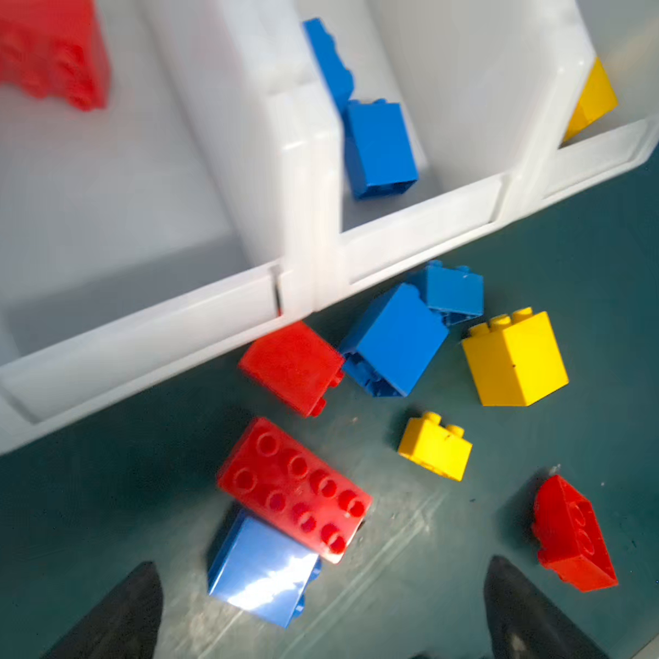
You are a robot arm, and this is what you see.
Which way does the yellow brick at pixel [513, 355] slide in the picture if it's pulled away from the red lego at pixel [275, 476], left or right?
Answer: Right
Working up from the photo's lower edge, would the blue lego at pixel [396, 337] be met later than the red lego at pixel [275, 476]?
Answer: Yes
If the gripper moved left, as seen from its wrist camera, would that carry it toward the yellow brick at pixel [513, 355]?
Answer: No
To stop the blue lego at pixel [396, 337] from being pushed sideways into the red lego at pixel [275, 476], which side of the blue lego at pixel [396, 337] should a stopper go on, right or left, as the camera sees it?
Answer: Left
If a gradient fades the image to black at its top edge, which of the blue lego at pixel [396, 337] or the red lego at pixel [275, 476] would be dimmed more?
Answer: The blue lego
